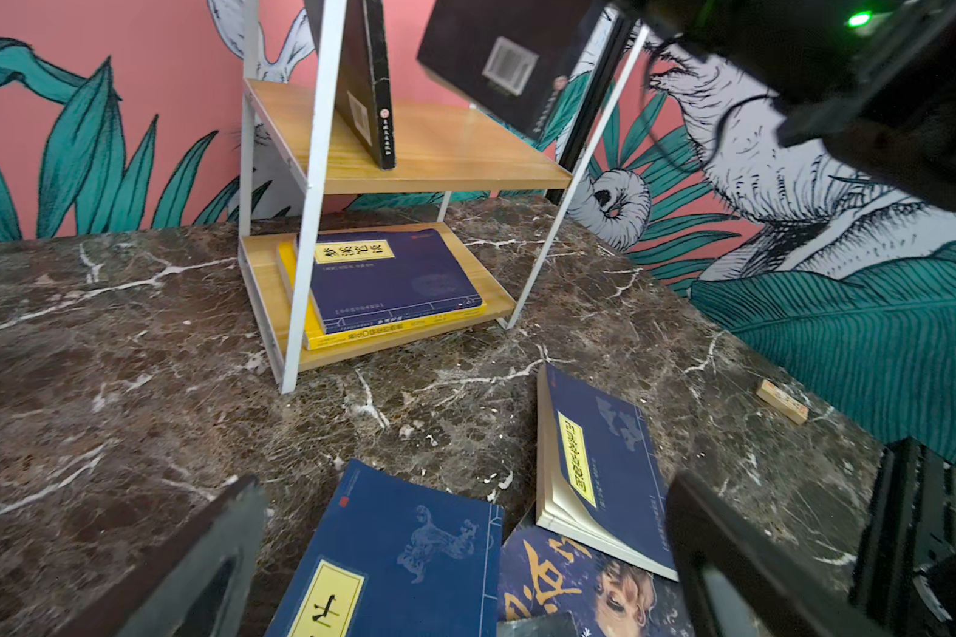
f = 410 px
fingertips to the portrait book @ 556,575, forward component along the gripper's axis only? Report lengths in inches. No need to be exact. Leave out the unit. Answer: 5
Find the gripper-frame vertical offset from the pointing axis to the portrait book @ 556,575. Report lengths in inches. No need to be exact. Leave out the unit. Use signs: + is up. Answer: -10
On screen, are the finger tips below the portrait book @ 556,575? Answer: nope
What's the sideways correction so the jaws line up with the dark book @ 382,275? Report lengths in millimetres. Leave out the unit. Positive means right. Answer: -83
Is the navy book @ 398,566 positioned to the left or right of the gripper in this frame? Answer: left
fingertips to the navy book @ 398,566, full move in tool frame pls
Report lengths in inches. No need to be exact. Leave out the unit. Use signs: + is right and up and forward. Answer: [-2, -8, 4]
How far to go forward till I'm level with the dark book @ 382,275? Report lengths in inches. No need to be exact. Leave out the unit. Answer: 14
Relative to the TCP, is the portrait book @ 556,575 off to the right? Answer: yep
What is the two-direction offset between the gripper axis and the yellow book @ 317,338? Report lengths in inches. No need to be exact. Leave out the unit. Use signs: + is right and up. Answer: [-5, -6]
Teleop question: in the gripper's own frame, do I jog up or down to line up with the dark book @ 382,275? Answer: down
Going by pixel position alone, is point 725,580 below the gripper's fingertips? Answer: yep
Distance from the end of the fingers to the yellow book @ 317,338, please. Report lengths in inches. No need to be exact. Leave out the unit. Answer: 12
